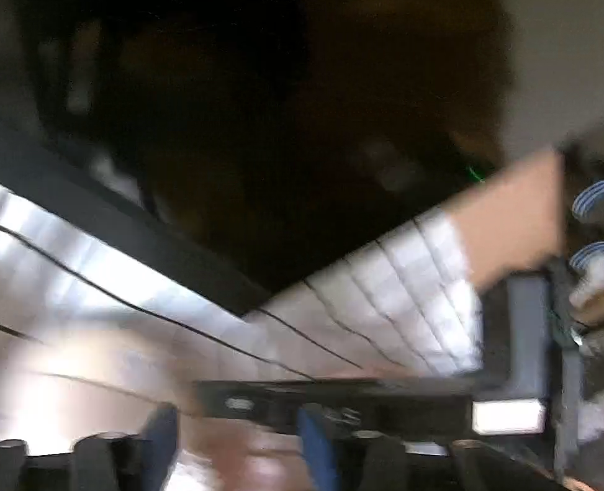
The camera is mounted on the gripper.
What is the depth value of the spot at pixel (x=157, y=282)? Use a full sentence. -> The spot at pixel (x=157, y=282) has a depth from the camera of 23.6 cm.
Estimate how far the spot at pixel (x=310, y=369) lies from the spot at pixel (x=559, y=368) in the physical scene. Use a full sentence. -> The 3D distance between the spot at pixel (x=559, y=368) and the spot at pixel (x=310, y=369) comes to 25.7 cm.
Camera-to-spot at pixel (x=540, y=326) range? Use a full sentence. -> From where the picture was taken, the spot at pixel (x=540, y=326) is about 18.9 cm away.
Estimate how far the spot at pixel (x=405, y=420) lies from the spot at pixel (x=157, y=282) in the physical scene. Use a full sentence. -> In the real scene, the spot at pixel (x=157, y=282) and the spot at pixel (x=405, y=420) are separated by 14.2 cm, point to point.
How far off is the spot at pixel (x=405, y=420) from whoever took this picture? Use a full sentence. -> The distance from the camera to the spot at pixel (x=405, y=420) comes out to 19.0 cm.
